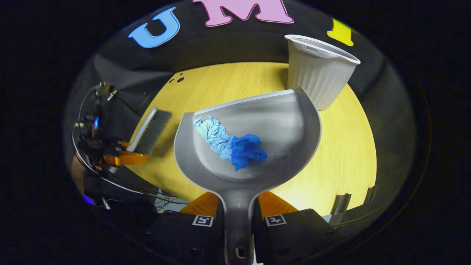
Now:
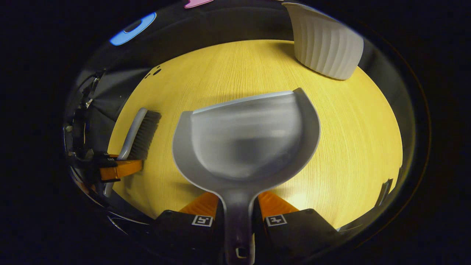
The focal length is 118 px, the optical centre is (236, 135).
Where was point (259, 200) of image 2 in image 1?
on the gripper
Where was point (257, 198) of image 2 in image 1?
on the gripper
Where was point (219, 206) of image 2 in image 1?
on the gripper
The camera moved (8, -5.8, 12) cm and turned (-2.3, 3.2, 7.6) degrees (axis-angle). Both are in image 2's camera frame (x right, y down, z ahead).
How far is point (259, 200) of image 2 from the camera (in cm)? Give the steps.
In image 1: it moves with the camera, so can't triangulate
Depth ≈ 10.1 cm
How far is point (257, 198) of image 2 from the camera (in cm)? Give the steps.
In image 1: it moves with the camera, so can't triangulate
Depth ≈ 10.5 cm
